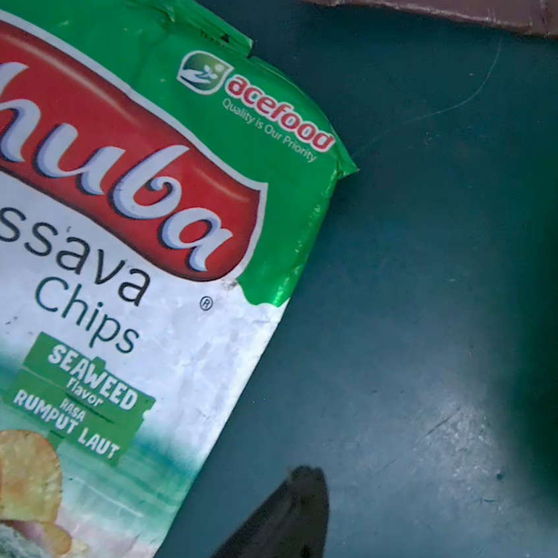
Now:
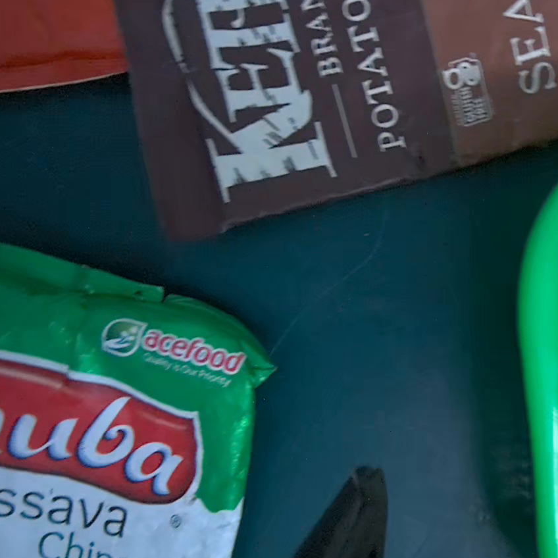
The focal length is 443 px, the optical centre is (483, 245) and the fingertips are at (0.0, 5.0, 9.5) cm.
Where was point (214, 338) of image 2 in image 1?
[303, 110]
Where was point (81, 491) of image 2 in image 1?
[104, 240]
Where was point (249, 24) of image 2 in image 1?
out of view
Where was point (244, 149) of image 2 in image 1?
out of view
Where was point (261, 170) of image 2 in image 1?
out of view
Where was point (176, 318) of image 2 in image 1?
[263, 76]
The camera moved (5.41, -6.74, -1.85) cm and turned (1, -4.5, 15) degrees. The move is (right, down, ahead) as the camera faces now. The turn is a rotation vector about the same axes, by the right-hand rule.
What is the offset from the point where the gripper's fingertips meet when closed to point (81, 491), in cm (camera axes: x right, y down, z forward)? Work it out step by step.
In image 1: (104, 240)
Lens distortion: small, but non-square pixels can throw off triangulation
Depth by eye ≈ 20.0 cm
Right of the camera ≈ -18.2 cm
Down from the camera ≈ 10.4 cm
Offset = (right, down, depth) − fingertips = (-18.2, 10.4, 20.0) − (0.0, 5.0, 9.5) = (-18.2, 5.4, 10.5) cm
Between the fingers? no
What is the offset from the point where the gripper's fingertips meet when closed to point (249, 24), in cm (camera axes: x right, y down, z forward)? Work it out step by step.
In image 1: out of view, so can't triangulate
Depth by eye ≈ 21.3 cm
Right of the camera ≈ -11.3 cm
Down from the camera ≈ -10.0 cm
Offset = (right, down, depth) − fingertips = (-11.3, -10.0, 21.3) − (0.0, 5.0, 9.5) = (-11.3, -15.0, 11.8) cm
Between the fingers? no
